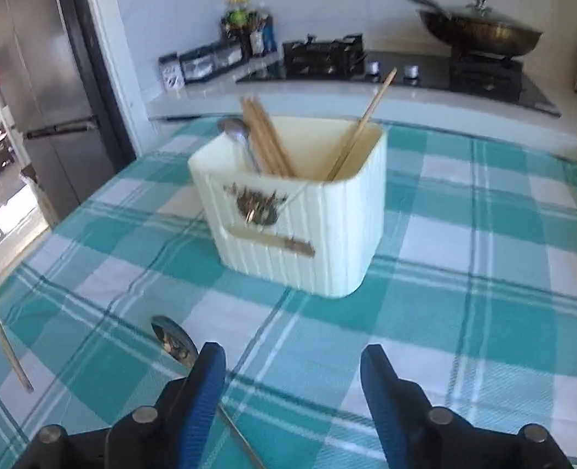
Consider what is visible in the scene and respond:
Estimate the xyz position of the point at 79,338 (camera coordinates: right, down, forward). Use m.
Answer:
(-0.230, 0.109, 0.305)

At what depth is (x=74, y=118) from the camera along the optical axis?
907 millimetres

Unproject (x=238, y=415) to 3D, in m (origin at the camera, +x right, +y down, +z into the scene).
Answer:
(-0.039, 0.138, 0.231)

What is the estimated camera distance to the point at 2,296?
380mm

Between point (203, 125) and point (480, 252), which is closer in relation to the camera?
point (480, 252)

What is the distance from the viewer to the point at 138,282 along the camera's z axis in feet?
1.18

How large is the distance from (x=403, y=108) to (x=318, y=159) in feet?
1.02

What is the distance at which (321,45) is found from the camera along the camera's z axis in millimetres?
847

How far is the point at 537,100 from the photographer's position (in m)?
0.54

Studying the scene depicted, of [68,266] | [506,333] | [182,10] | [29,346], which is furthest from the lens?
[182,10]

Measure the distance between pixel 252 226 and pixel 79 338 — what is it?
0.23 meters

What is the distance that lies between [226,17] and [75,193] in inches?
36.30

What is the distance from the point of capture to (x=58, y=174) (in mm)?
1210

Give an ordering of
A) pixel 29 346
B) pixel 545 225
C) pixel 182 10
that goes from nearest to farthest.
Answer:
pixel 29 346
pixel 545 225
pixel 182 10

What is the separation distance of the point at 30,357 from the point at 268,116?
395 millimetres

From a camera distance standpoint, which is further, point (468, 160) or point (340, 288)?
point (468, 160)

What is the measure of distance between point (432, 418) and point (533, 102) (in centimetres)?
72.5

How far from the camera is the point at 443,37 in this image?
621 mm

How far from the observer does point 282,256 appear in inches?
11.81

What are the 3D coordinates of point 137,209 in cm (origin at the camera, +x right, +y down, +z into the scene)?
(-23.7, -4.3, 49.0)

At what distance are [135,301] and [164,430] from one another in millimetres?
305

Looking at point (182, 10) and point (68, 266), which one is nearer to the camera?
point (68, 266)

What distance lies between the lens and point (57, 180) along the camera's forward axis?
1.25m
